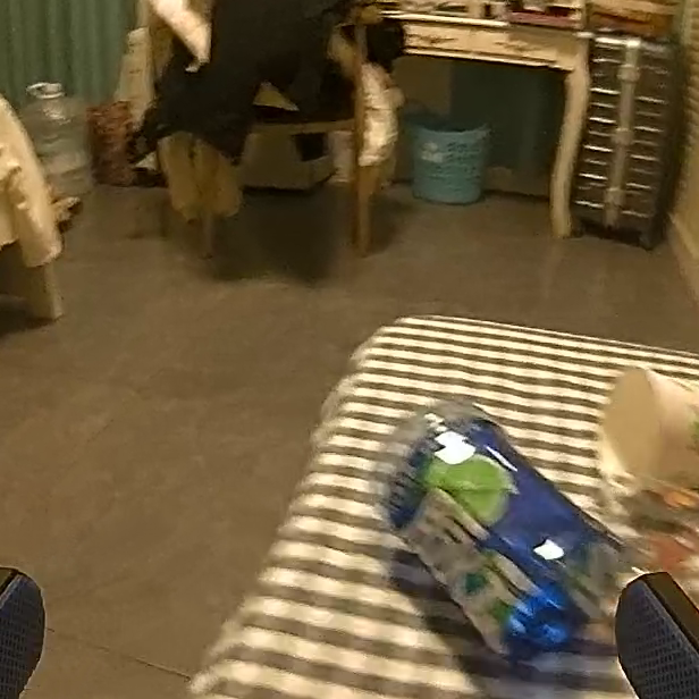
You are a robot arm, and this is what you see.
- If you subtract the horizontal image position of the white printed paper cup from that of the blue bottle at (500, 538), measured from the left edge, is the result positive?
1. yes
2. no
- 2.
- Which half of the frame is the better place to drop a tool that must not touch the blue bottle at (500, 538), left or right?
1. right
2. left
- 2.
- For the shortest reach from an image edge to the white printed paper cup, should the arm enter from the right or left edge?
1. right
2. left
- 1.
